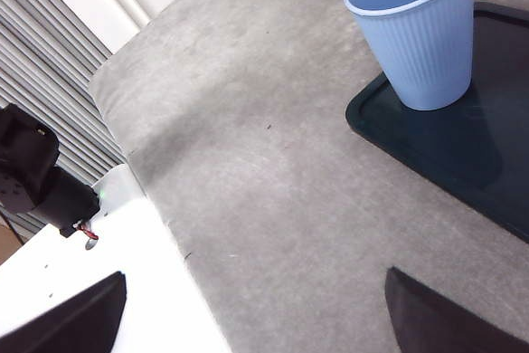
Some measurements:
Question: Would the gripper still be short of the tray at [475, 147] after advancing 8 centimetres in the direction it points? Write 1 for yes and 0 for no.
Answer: 1

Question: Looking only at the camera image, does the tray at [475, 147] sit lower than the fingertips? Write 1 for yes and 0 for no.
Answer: 0.

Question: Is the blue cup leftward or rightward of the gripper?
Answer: Right.

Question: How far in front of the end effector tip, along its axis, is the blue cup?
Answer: Close to 16.8 centimetres.

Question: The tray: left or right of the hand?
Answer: The tray? right.

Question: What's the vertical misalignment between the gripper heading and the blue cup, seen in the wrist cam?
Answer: Shift 7.9 centimetres up to line up.

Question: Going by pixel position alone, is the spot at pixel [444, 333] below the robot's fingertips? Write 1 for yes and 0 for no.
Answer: 1.

